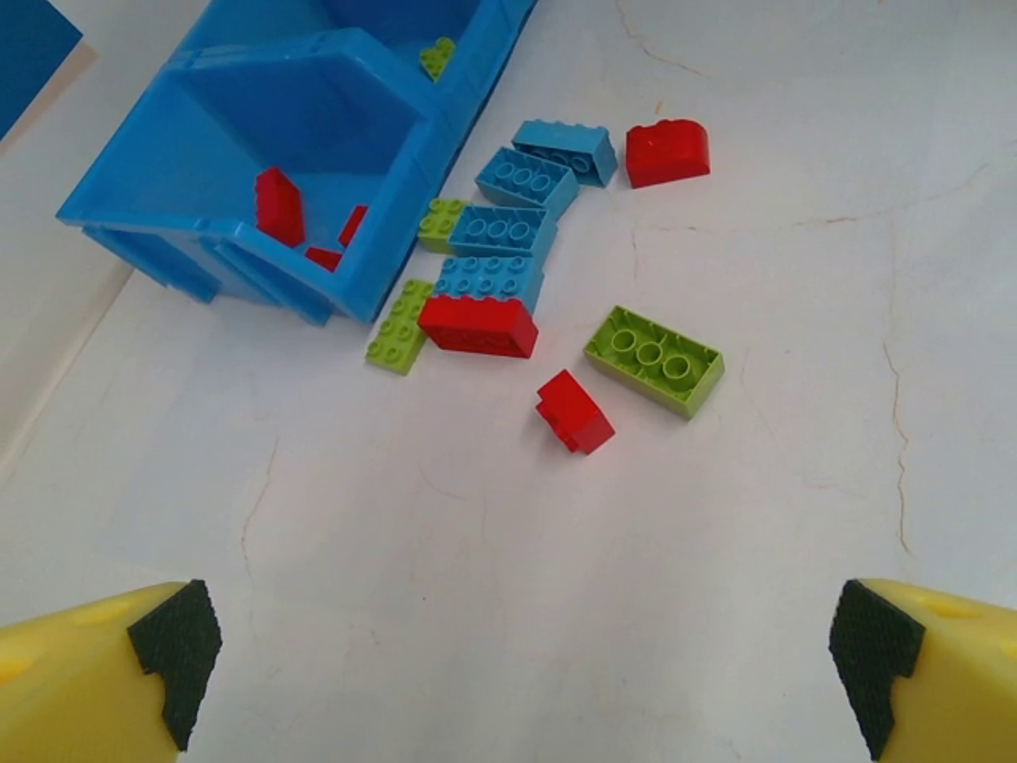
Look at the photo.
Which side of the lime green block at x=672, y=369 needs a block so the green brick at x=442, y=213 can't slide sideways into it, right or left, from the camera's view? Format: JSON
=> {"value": "left"}
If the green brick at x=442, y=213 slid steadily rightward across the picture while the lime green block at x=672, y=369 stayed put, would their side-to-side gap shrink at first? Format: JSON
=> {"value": "yes"}
